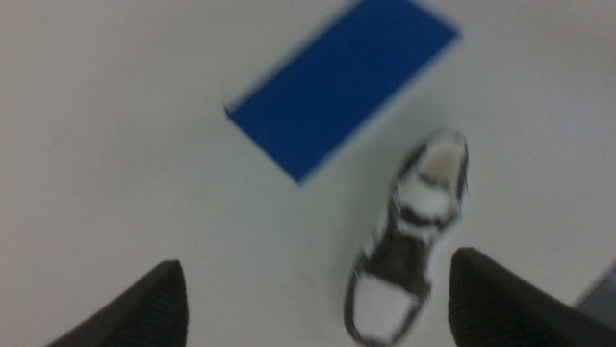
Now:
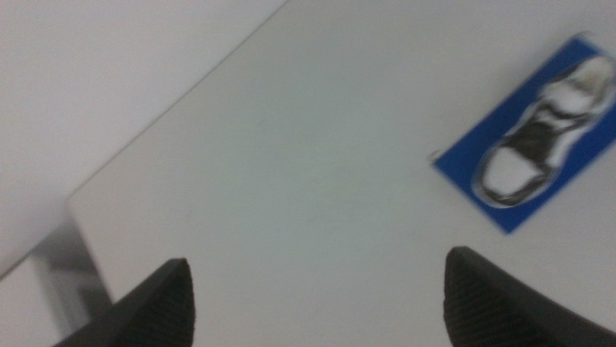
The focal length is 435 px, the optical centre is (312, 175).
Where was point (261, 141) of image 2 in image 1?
[18, 88]
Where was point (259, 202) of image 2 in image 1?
[9, 162]
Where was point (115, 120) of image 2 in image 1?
out of view
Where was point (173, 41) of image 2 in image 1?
out of view
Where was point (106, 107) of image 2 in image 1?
out of view
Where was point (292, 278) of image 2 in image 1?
[41, 251]
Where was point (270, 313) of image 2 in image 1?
[11, 298]
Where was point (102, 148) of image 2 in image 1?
out of view
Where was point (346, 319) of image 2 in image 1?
[103, 295]
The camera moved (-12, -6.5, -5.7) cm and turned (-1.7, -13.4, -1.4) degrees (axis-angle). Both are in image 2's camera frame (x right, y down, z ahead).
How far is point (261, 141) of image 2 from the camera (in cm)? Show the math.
In image 1: (18, 88)
Lens distortion: small
Without the rotation = (18, 88) rotated by (1.7, 13.4, 1.4) degrees = (149, 80)
Shift in x = 149 - 261 = -112 px
Pixels from centre = 149 - 312 = -163 px
Depth = (focal length · move right - pixels from centre · move ahead) / shift = (435 · (-12) - (-163) · (-5.7)) / (-112) = (-5220 - 929.1) / (-112) = -6149.1 / (-112) = 54.9 cm
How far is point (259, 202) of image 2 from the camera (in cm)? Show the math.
In image 1: (9, 162)
Lens distortion: small
Without the rotation = (9, 162) rotated by (1.7, 13.4, 1.4) degrees = (141, 146)
Shift in x = 141 - 259 = -118 px
Pixels from centre = 141 - 312 = -171 px
Depth = (focal length · move right - pixels from centre · move ahead) / shift = (435 · (-12) - (-171) · (-5.7)) / (-118) = (-5220 - 974.7) / (-118) = -6194.7 / (-118) = 52.5 cm
